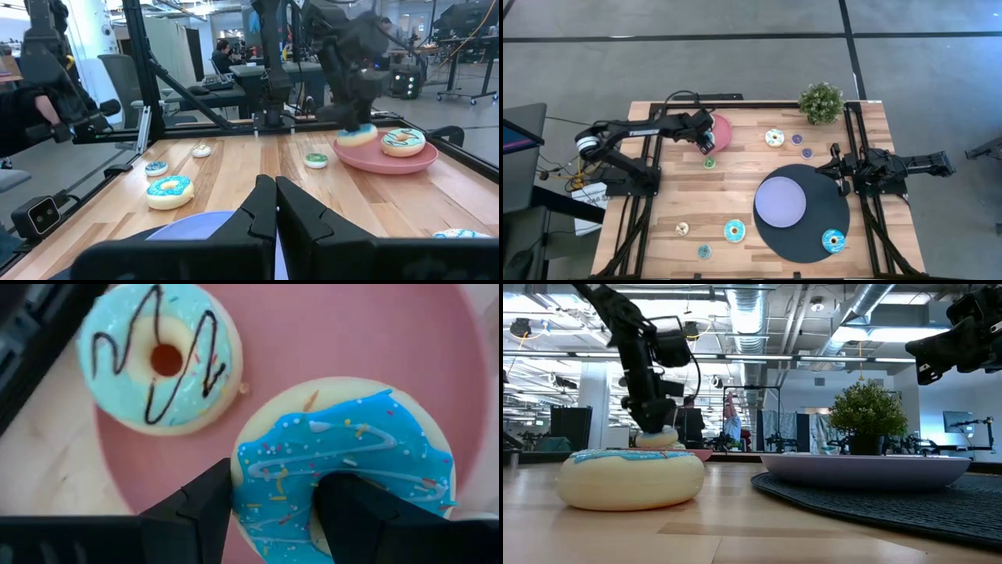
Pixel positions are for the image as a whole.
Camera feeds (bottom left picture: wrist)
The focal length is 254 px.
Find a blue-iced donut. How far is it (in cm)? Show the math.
Location: (342, 463)
Edge pixels: (233, 506), (437, 425)
Apparent size = √((437 - 233)² + (506 - 425)²) = 219 px
Actual size ≈ 7.3 cm
Depth = focal length × actual size / apparent size = 254 × 7.3 / 219 = 8.5 cm
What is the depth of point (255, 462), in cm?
8.3
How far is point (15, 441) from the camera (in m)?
0.19
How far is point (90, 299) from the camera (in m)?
0.18
